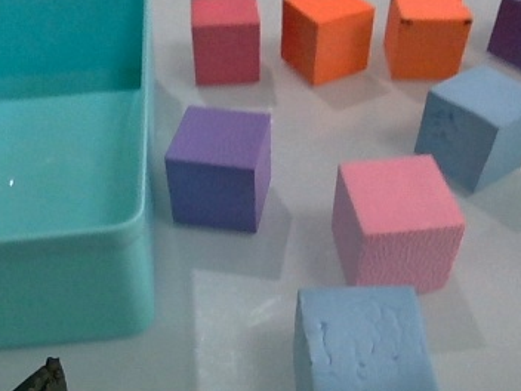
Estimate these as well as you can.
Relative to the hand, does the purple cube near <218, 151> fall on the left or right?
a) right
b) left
b
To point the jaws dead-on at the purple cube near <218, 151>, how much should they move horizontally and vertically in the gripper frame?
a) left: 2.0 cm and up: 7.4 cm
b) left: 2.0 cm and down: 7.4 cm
b
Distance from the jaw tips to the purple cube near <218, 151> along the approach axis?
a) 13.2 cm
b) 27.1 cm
b
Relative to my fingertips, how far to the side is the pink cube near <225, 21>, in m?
Left: 0.017 m
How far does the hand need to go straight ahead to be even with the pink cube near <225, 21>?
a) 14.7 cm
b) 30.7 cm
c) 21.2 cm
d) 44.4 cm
d
